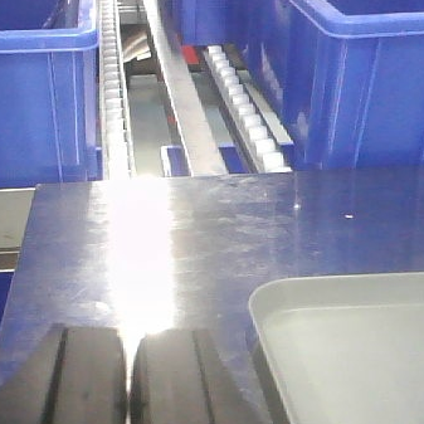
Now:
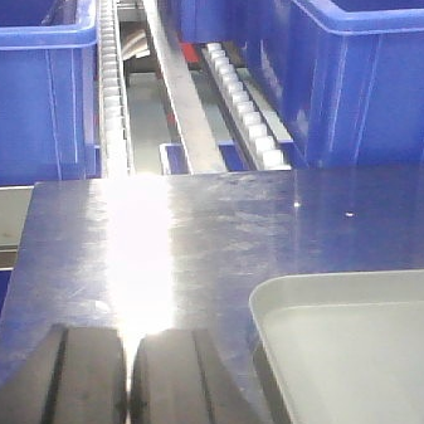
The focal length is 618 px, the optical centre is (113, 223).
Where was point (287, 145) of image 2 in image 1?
[287, 147]
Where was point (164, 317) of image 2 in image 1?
[164, 318]
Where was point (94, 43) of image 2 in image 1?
[96, 46]
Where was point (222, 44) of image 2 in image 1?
[222, 47]
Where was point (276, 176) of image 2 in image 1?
[276, 178]
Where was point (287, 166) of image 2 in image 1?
[287, 168]
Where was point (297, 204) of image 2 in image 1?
[297, 206]
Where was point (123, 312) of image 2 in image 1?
[124, 313]
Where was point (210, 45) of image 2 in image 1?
[211, 48]
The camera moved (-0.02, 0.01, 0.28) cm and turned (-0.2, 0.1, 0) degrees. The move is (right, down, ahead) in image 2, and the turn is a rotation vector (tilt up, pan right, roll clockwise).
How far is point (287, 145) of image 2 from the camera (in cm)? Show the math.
Same point in image 1: (287, 147)
Lens distortion: small
Corrected for the turn = (287, 147) rotated by (0.2, -0.1, 0) degrees = (286, 145)
Disparity in x = 286 - 287 = -1 px, too small to triangulate
Depth by eye ≈ 67.2 cm
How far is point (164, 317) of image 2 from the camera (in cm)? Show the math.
Same point in image 1: (164, 318)
Lens distortion: small
Corrected for the turn = (164, 318) rotated by (0.2, -0.1, 0) degrees = (163, 316)
Disparity in x = 163 - 164 = -1 px, too small to triangulate
Depth by eye ≈ 38.4 cm
